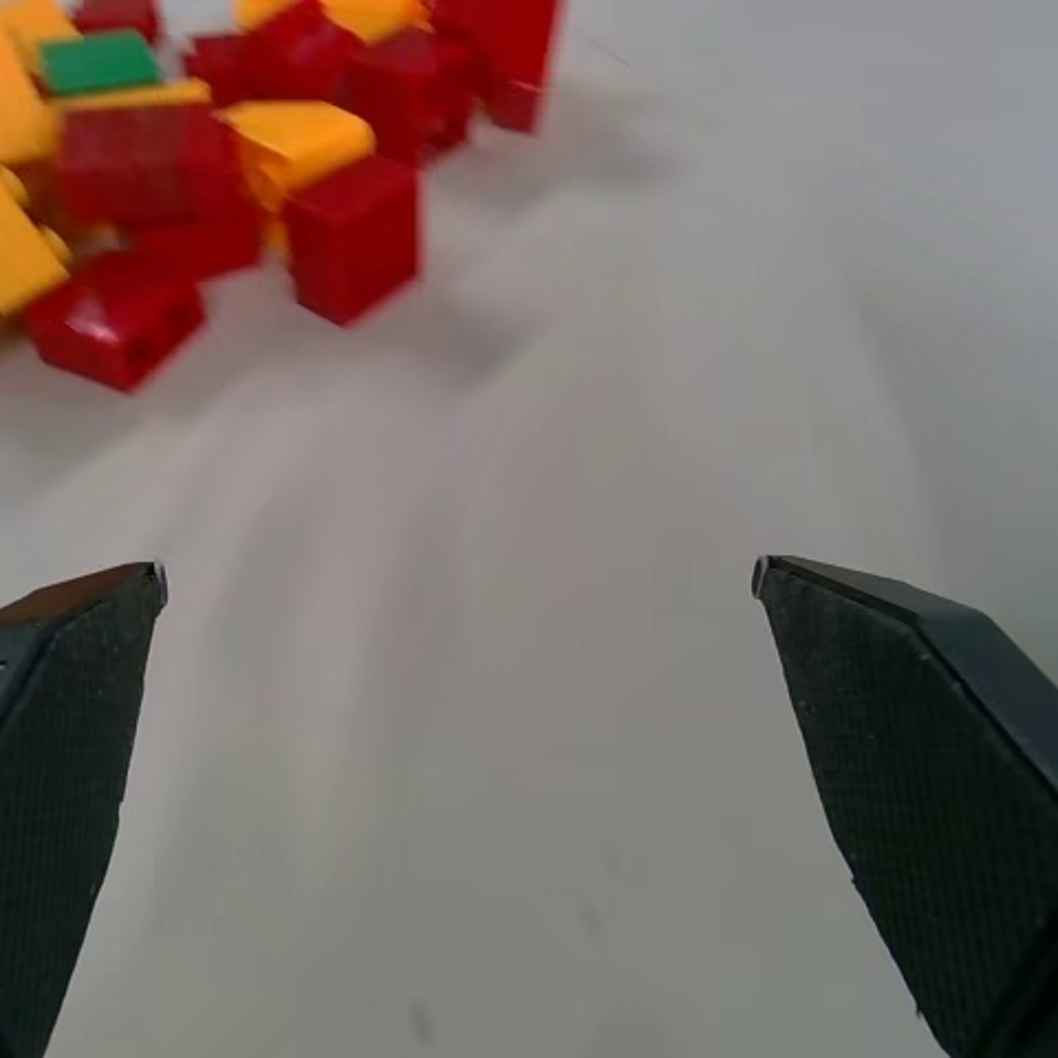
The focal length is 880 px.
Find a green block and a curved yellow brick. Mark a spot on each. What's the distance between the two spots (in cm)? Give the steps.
Green block: at (87, 65), depth ~ 23.7 cm
Curved yellow brick: at (296, 144), depth ~ 21.4 cm
Difference in the image plane ~ 6.9 cm
Depth difference = 23.7 - 21.4 = 2.3 cm
Straight-line distance = sqrt(difference in the image plane**2 + depth difference**2) = sqrt(6.9**2 + 2.3**2) = 7.3 cm
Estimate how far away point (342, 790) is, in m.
0.142
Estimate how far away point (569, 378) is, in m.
0.209
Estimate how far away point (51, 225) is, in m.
0.213
